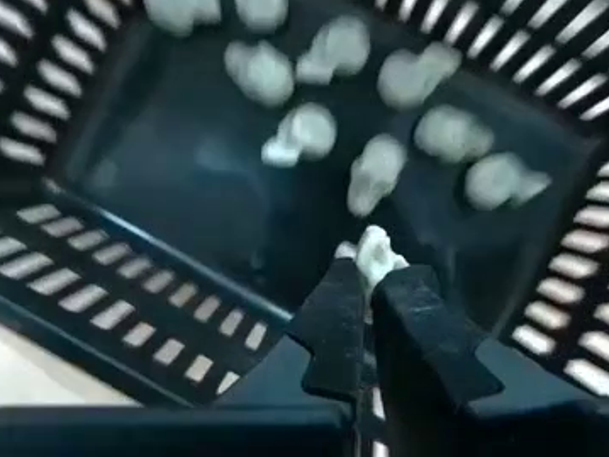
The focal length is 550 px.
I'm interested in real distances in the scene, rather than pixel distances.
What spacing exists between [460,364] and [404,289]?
27 millimetres

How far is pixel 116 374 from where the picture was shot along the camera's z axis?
10.4 cm

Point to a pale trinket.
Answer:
[375, 252]

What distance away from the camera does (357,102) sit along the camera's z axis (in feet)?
0.470

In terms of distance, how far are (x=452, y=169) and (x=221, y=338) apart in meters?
0.072

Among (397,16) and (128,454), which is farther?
(397,16)

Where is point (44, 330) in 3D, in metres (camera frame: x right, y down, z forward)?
(-0.047, 0.018, 0.103)

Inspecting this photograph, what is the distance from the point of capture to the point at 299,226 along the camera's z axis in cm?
14.7

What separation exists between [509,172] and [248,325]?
0.076m

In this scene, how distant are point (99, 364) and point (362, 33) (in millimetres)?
98

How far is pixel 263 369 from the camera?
67 millimetres

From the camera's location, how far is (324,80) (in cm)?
14.1

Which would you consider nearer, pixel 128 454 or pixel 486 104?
pixel 128 454

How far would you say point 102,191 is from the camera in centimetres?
15.1

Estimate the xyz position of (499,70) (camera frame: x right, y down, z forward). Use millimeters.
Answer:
(50, -41, 138)

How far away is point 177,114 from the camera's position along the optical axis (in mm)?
149

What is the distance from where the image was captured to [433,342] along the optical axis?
7.4cm

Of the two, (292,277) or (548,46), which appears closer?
(548,46)
